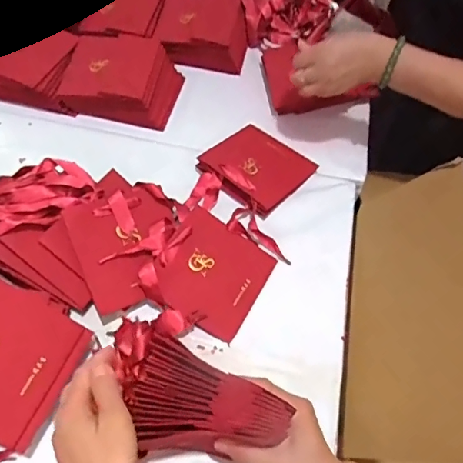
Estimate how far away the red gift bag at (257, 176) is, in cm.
73.9
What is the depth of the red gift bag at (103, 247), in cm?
60.7
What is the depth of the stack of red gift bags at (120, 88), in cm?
79.9
